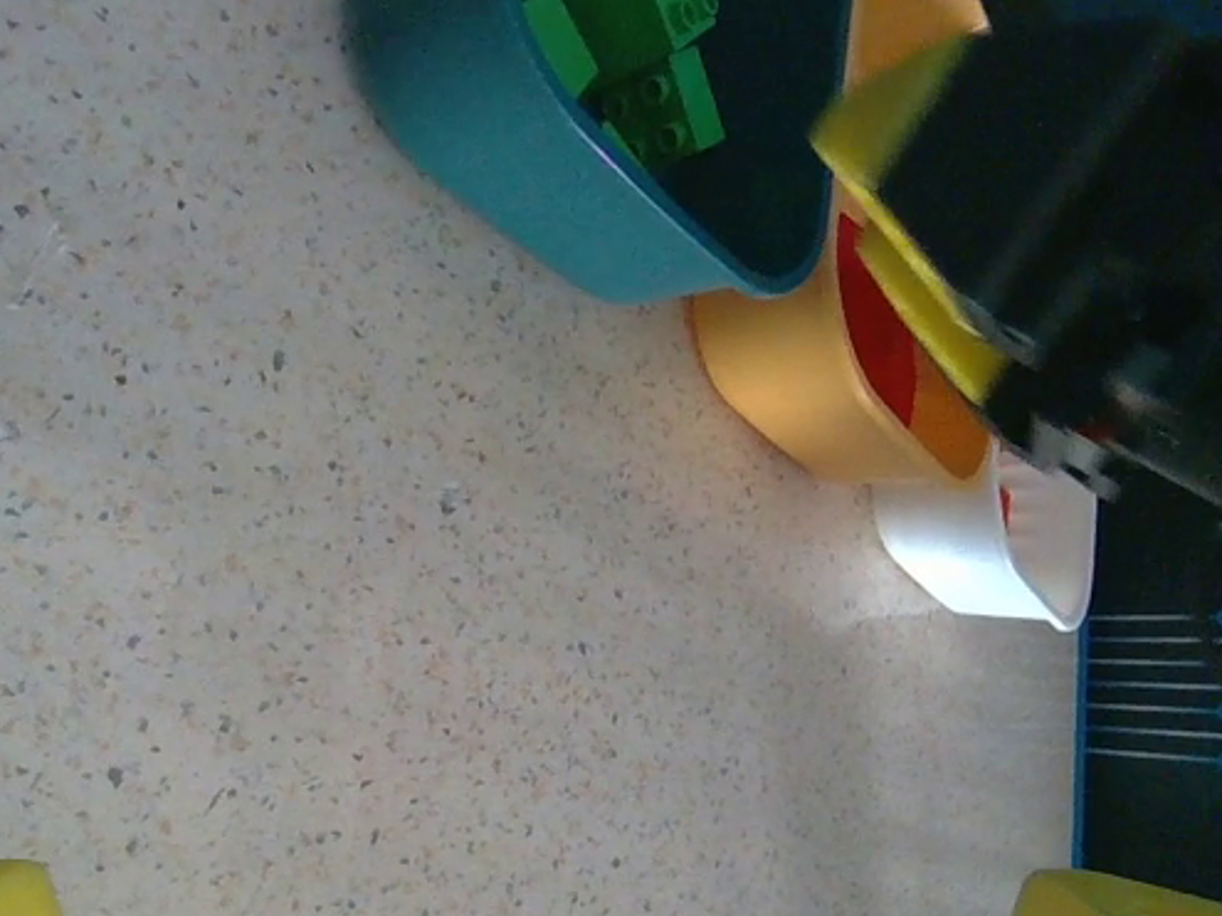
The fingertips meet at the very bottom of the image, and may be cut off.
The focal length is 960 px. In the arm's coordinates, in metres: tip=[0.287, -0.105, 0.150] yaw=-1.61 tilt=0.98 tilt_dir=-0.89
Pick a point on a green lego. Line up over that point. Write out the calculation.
Green lego: at (635, 18)
Where the gripper would land: (4, 787)
Offset right in the image ≈ 0.159 m
Offset up in the image ≈ 0.226 m
Image right, in the arm's axes = (cos(yaw), sin(yaw)) = (cos(-1.61), sin(-1.61)) = (-0.039, -0.999)
Image up, in the arm's axes = (-sin(yaw), cos(yaw)) = (0.999, -0.039)
Move = offset right · image right + offset up · image up = 0.159 · (-0.039, -0.999) + 0.226 · (0.999, -0.039) = (0.220, -0.168) m
Target = tip + move = (0.287, -0.105) + (0.220, -0.168) = (0.507, -0.273) m
Length of the move = √(0.220² + (-0.168)²) = 0.277 m
Lined up before moving (within 0.02 m)? 0.277 ≥ 0.02, so no
